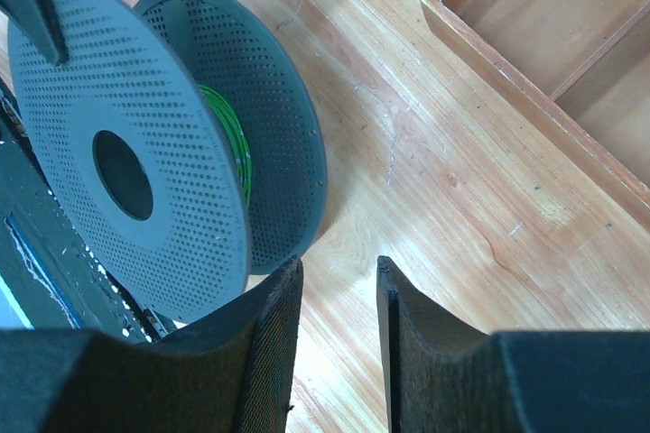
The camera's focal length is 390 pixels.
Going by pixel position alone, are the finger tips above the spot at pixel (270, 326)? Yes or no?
Yes.
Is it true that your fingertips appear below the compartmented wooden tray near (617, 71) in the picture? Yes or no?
Yes.
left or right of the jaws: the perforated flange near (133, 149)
left
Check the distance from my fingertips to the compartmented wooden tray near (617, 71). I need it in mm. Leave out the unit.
199
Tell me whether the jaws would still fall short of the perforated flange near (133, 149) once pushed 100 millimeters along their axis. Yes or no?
No.
